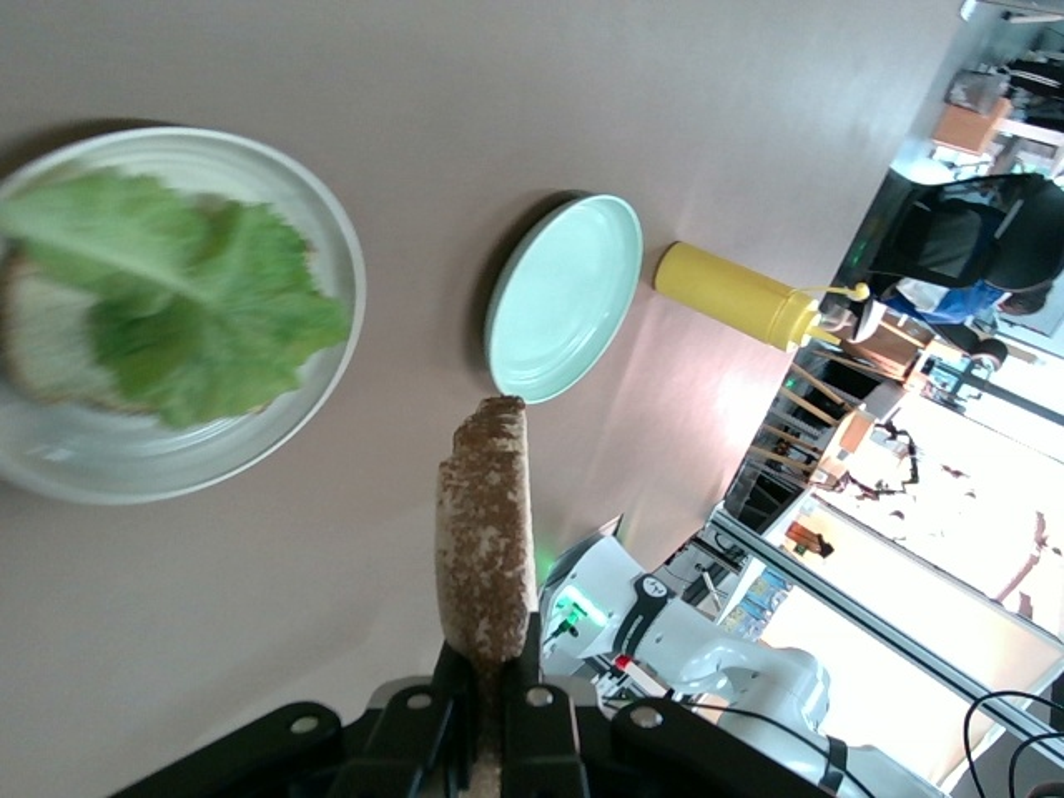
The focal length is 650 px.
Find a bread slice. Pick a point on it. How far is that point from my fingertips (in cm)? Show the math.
Where the fingertips would meet: at (496, 649), depth ≈ 16.4 cm
Bread slice: at (45, 344), depth ≈ 28.7 cm
Ahead = object depth - fingertip depth = 28.7 - 16.4 = 12.3 cm
Right of the fingertips ≈ -21.0 cm
Down from the fingertips ≈ -9.0 cm
Total distance = √(ahead² + right² + down²) = √(12.3² + (-21.0)² + (-9.0)²) = 25.9 cm
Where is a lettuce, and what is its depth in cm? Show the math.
Location: (208, 316)
Edges: (102, 169), (272, 398)
Size in the image = √((272 - 102)² + (398 - 169)²) = 285 px
True size ≈ 14.6 cm
Distance from the camera = focal length × true size / size in the image = 650 × 14.6 / 285 = 33.3 cm
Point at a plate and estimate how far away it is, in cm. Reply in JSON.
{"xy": [75, 453], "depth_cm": 32.6}
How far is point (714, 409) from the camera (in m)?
1.194
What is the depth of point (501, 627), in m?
0.130
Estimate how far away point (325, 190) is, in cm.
35.4
